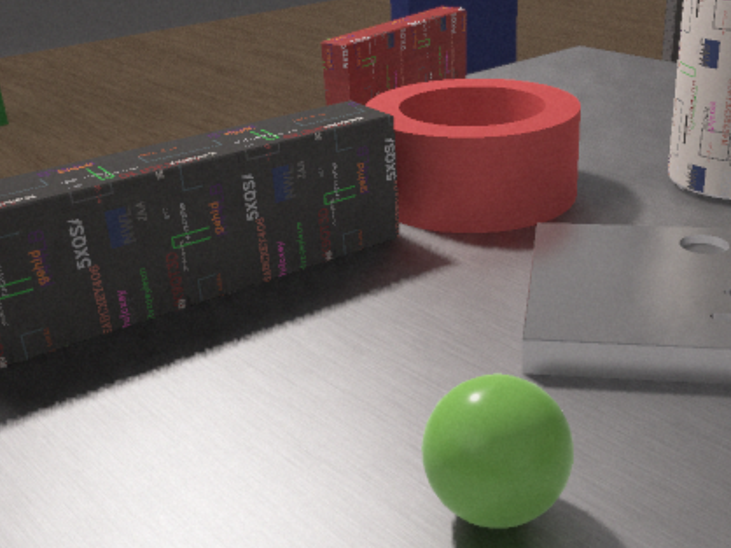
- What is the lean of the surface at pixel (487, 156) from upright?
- 0°
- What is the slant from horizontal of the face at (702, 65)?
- 90°
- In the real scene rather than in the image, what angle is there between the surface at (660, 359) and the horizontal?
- 90°
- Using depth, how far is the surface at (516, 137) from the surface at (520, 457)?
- 9 inches
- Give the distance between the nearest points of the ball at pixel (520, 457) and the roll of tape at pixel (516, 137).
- 7 inches
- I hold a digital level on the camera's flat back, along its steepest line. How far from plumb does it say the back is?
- 25°
